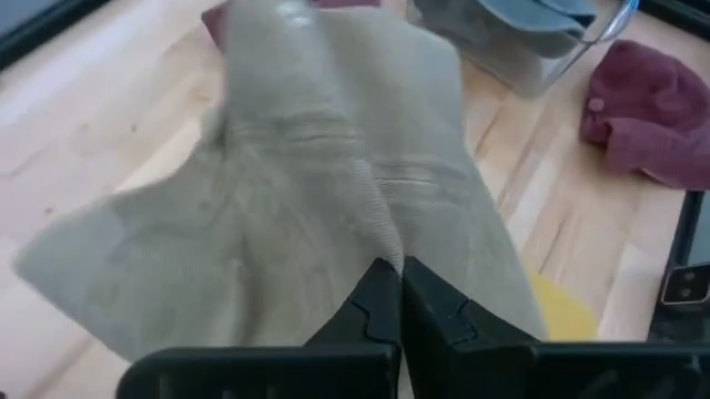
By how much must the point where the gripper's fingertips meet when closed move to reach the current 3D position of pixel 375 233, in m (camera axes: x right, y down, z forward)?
(-0.005, -0.010, 0.001)

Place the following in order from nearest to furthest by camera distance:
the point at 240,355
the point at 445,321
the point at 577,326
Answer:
the point at 240,355
the point at 445,321
the point at 577,326

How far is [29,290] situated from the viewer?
1.015ft

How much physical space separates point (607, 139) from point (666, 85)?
12.3cm

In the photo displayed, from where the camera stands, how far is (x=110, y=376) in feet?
0.953

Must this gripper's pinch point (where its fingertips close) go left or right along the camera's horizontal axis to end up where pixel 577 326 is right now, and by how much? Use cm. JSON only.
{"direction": "right", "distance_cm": 16.8}

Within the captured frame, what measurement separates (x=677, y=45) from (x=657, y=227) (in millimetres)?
338

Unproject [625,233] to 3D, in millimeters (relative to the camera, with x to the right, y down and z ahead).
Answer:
(302, 34, 402)

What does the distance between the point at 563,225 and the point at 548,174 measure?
0.211 ft

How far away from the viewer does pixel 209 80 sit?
42.3 centimetres

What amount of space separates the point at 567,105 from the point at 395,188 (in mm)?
446

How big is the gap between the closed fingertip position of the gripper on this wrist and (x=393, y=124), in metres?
0.062

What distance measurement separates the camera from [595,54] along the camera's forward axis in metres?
0.518

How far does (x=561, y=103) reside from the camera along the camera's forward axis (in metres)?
0.473

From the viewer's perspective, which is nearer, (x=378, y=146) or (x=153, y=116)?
(x=378, y=146)

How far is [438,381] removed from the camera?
6.7 cm

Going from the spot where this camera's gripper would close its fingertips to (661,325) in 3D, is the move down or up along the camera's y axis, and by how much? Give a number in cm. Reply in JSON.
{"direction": "down", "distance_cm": 10.2}

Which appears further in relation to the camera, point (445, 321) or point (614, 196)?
point (614, 196)

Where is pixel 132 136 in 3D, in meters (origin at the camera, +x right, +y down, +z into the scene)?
(-0.241, -0.071, 0.382)

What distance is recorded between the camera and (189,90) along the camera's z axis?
0.414 metres

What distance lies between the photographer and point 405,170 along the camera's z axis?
13.8cm

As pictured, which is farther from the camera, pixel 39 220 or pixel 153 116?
pixel 153 116

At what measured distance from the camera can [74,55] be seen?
0.416 meters

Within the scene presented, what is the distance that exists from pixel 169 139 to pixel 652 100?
0.571 meters

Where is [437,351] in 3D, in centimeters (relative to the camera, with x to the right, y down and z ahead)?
(1.5, 2.8, 6.7)

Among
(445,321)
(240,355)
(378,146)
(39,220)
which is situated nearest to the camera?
(240,355)

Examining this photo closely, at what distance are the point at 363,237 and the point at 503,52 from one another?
405mm
